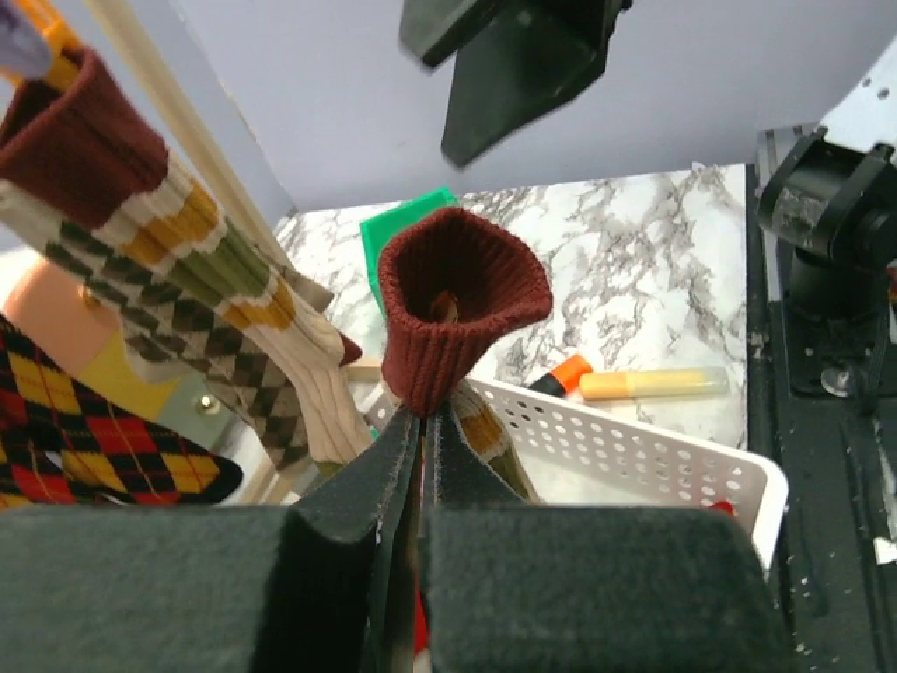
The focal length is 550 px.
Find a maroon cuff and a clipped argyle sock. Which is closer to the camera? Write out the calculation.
Maroon cuff: pixel (456, 255), depth ≈ 13.3 cm
Clipped argyle sock: pixel (119, 456), depth ≈ 41.8 cm
Depths: 13.3 < 41.8
Answer: maroon cuff
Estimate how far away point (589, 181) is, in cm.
74.0
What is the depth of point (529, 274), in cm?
12.2
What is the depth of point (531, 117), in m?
0.23
